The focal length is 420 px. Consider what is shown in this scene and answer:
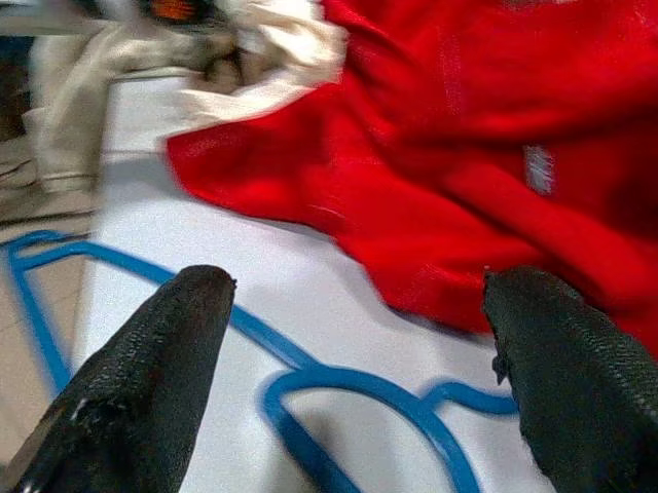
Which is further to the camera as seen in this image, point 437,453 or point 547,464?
point 437,453

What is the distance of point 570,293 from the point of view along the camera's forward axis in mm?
80

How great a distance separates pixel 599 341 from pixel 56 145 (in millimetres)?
477

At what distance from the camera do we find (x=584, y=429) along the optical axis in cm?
6.4

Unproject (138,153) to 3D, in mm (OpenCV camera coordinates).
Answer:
(-130, -62, 282)

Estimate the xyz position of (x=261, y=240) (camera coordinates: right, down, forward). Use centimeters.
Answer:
(-3.3, -0.1, 20.6)

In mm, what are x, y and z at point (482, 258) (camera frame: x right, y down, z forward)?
(57, 6, 149)

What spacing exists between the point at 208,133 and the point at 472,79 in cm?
14.7

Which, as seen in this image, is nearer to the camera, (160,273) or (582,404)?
(582,404)

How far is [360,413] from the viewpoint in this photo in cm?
13.2

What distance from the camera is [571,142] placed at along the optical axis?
136 mm

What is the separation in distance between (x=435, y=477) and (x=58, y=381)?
4.81 inches

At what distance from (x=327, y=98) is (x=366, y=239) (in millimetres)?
76

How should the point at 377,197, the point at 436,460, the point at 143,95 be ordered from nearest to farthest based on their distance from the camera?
the point at 436,460 < the point at 377,197 < the point at 143,95

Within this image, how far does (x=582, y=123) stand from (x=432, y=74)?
5.6cm

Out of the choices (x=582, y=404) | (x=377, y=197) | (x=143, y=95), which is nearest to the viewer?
(x=582, y=404)

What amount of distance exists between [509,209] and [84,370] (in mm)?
138

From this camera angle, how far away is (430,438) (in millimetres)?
125

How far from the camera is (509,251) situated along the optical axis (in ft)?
0.481

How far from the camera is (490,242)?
0.151m

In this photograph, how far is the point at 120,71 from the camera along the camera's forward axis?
1.346 feet

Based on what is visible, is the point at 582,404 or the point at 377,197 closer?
the point at 582,404

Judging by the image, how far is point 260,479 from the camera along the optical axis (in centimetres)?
11.5
